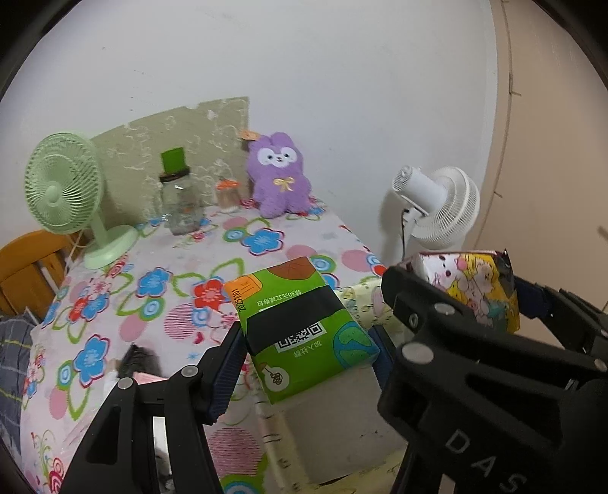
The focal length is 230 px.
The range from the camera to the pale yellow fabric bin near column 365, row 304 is 0.210 meters.
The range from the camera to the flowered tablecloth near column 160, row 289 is 0.334 meters.
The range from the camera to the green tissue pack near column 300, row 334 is 0.099 meters.
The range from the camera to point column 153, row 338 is 0.259 meters.
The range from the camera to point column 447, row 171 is 0.613 meters.
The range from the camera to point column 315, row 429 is 0.180 meters.
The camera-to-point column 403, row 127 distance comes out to 0.628 meters.
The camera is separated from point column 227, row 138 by 0.506 meters.
